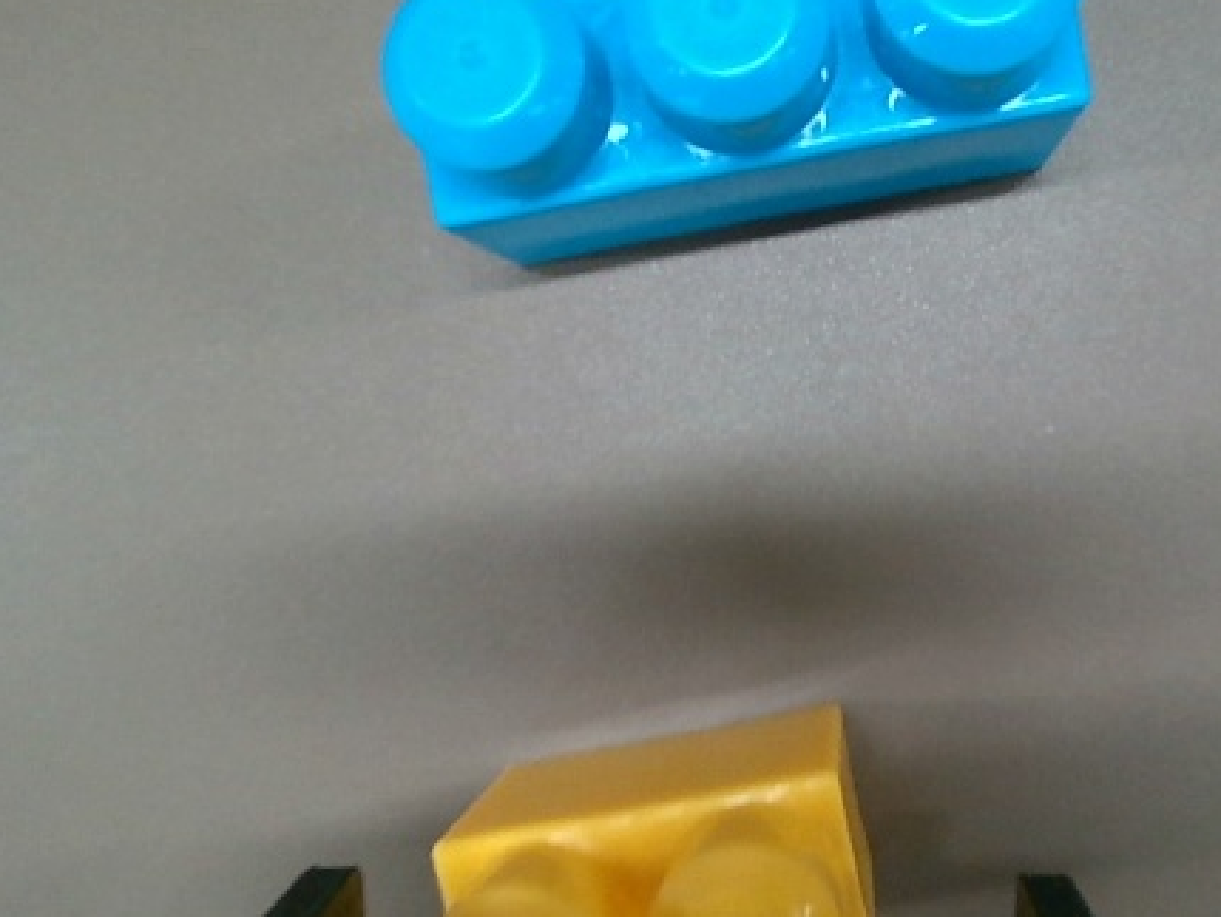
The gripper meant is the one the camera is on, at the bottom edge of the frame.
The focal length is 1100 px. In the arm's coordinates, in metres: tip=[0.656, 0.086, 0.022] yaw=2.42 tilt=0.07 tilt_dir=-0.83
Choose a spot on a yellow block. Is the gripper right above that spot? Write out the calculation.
Yellow block: at (682, 872)
Spot straight below the gripper: (695, 896)
Error right in the image ≈ 0.001 m
Error up in the image ≈ 0.012 m
Image right, in the arm's axes = (cos(yaw), sin(yaw)) = (cos(2.42), sin(2.42)) = (-0.751, 0.661)
Image up, in the arm's axes = (-sin(yaw), cos(yaw)) = (-0.661, -0.751)
Move = error right × image right + error up × image up = 0.001 × (-0.751, 0.661) + 0.012 × (-0.661, -0.751) = (-0.009, -0.008) m
Goal = tip + move = (0.656, 0.086) + (-0.009, -0.008) = (0.647, 0.078) m
Distance to move = √((-0.009)² + (-0.008)²) = 0.012 m
Lined up (within 0.02 m)? 0.012 < 0.02, so yes
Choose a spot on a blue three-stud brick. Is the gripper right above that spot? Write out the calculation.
Blue three-stud brick: at (765, 69)
Spot straight below the gripper: (695, 896)
Error right in the image ≈ 0.014 m
Error up in the image ≈ 0.116 m
Image right, in the arm's axes = (cos(yaw), sin(yaw)) = (cos(2.42), sin(2.42)) = (-0.751, 0.661)
Image up, in the arm's axes = (-sin(yaw), cos(yaw)) = (-0.661, -0.751)
Move = error right × image right + error up × image up = 0.014 × (-0.751, 0.661) + 0.116 × (-0.661, -0.751) = (-0.087, -0.078) m
Goal = tip + move = (0.656, 0.086) + (-0.087, -0.078) = (0.569, 0.008) m
Distance to move = √((-0.087)² + (-0.078)²) = 0.117 m
Lined up (within 0.02 m)? 0.117 ≥ 0.02, so no
